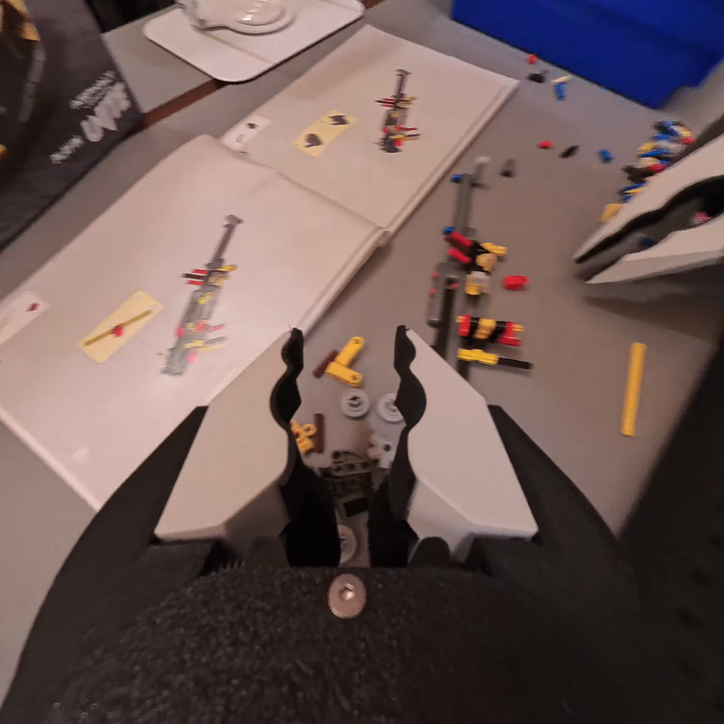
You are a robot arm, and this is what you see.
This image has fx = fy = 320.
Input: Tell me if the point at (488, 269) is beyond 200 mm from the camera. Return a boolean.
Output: True
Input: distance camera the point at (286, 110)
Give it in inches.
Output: 12.8 in
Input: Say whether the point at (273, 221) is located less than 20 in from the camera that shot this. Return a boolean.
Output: True
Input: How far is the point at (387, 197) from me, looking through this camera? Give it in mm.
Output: 283 mm
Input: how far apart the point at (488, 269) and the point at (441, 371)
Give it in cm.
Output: 17.7 cm
